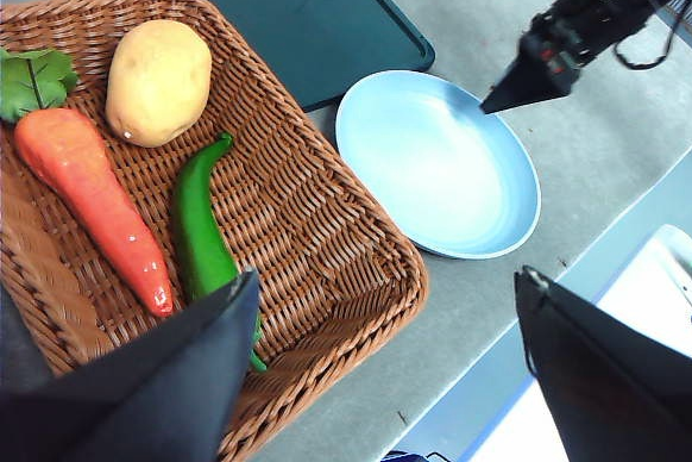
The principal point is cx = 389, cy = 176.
Prompt: Express the pepper's location in a fingertip-centered frame whose axes match the camera (x right, y up, z forward). Units: centimeters.
Response: -10.5, -1.1, 17.7

Prompt: Estimate the carrot's position minus the fingertip point, component-wise along the camera axes x right, y up, z forward, in centimeters.
Response: -15.9, 1.0, 16.1

